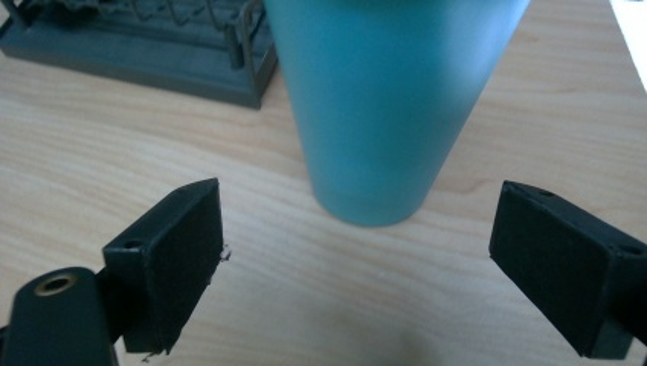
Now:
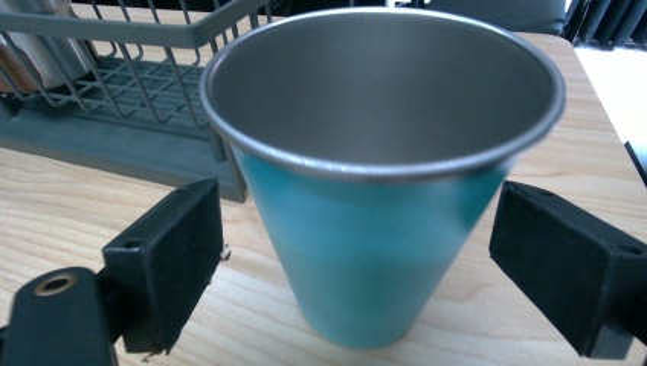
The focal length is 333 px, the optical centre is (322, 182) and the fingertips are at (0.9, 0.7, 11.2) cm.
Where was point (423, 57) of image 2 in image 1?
out of view
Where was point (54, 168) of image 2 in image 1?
[73, 79]
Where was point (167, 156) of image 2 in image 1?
[185, 64]
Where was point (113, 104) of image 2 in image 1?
[132, 7]
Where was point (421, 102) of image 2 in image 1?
out of view
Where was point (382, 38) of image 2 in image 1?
out of view
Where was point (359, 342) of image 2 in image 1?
[369, 218]
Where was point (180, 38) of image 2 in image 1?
out of view
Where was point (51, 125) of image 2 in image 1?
[67, 36]
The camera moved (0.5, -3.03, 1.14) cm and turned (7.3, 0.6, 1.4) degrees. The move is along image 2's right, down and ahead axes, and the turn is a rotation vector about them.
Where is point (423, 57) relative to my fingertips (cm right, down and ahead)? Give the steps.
Match in image 1: out of view, so can't triangulate
Estimated depth ≈ 11.7 cm
Right of the camera = (x − centre x) × depth / focal length = (423 − 322) × 11.7 / 333 = 3.5 cm
Down from the camera = (y − centre y) × depth / focal length = (57 − 182) × 11.7 / 333 = -4.4 cm
From the fingertips = (right, down, depth) − fingertips = (3.5, -4.4, 11.7) − (0.9, 0.7, 11.2) = (2.6, -5.1, 0.5) cm
Between the fingers? no
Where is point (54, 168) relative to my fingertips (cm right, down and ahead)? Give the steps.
Match in image 1: (73, 79)
Lens distortion: small
Without the rotation = (73, 79) rotated by (-7.3, -0.6, -1.4) degrees = (73, 129)
Shift in y = 129 − 168 = -39 px
Pixels from centre = 129 − 182 = -53 px
Depth = (focal length × move down − pixels from centre × move ahead) / shift = (333 × (-3.03) − (-53) × 1.14) / (-39) = (-1008.99 − (-60.42)) / (-39) = -948.57 / (-39) = 24.3 cm
Right of the camera ≈ -19.8 cm
Down from the camera ≈ -1.0 cm
From the fingertips = (right, down, depth) − fingertips = (-19.8, -1.0, 24.3) − (0.9, 0.7, 11.2) = (-20.7, -1.7, 13.1) cm
Between the fingers? no
